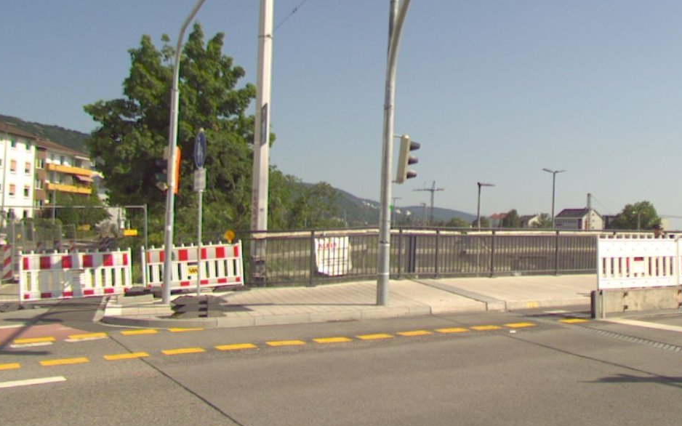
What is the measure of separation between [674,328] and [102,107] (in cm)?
2862

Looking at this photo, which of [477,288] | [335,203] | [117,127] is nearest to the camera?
[477,288]

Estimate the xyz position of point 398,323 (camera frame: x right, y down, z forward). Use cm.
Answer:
(102, 188, 1267)

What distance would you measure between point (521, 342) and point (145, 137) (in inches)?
955

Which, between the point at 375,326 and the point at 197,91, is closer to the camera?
the point at 375,326

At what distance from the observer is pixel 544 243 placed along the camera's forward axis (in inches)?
843

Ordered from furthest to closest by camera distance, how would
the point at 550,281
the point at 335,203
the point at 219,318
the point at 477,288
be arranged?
the point at 335,203
the point at 550,281
the point at 477,288
the point at 219,318

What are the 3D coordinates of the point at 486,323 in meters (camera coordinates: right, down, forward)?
(2.62, 1.92, 12.82)

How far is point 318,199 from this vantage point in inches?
1076

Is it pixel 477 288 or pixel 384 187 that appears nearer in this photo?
pixel 384 187

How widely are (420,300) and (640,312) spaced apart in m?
4.29

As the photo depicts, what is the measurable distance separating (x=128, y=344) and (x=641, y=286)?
9.21 m

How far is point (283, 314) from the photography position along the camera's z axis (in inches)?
502

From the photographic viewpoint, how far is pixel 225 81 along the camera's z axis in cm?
3441

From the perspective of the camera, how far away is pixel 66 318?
43.4 ft

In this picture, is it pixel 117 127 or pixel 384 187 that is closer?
pixel 384 187

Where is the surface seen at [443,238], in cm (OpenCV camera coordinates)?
(286, 69, 1998)

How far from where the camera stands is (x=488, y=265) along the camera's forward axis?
20.4 meters

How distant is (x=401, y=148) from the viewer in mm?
13762

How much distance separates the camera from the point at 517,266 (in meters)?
21.1

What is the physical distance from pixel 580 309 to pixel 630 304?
196 cm

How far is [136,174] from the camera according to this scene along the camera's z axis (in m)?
31.7

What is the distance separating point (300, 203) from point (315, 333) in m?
15.5
